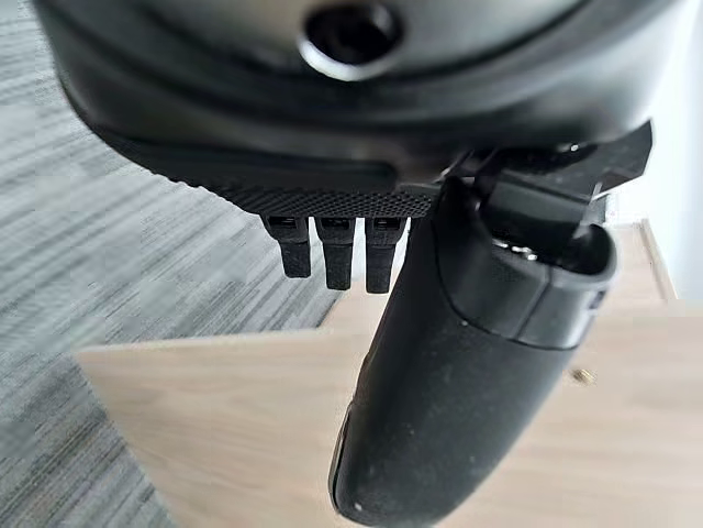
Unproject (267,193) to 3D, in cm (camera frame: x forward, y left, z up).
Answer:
(7.9, 2.4, 2.0)

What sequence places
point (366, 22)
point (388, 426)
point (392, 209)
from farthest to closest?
point (392, 209)
point (388, 426)
point (366, 22)

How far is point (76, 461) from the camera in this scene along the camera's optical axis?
1.805ft

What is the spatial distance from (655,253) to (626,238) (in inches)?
2.67

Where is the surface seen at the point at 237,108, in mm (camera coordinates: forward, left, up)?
(46, 18, 23)

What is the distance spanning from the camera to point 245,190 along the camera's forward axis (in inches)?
2.98

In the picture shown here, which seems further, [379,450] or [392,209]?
[392,209]

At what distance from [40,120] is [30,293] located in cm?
30.2

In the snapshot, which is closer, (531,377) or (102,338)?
(531,377)

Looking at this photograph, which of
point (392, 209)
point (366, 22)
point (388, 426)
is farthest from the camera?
point (392, 209)

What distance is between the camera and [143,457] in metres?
0.582

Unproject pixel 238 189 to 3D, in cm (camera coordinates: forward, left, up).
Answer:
(7.3, 2.8, 1.9)

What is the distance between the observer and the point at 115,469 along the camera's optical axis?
593 millimetres

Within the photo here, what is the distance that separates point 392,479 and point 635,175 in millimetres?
71

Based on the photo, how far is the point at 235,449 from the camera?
39.7 cm

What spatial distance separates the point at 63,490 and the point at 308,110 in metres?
0.780

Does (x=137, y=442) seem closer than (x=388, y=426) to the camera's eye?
No

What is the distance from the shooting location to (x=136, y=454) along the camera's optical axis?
598 millimetres

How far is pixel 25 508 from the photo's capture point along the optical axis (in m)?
0.491

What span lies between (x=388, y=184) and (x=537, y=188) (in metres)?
0.025

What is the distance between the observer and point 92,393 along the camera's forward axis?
1.898 ft

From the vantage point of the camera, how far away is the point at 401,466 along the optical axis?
65mm

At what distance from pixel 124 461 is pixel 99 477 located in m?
0.041
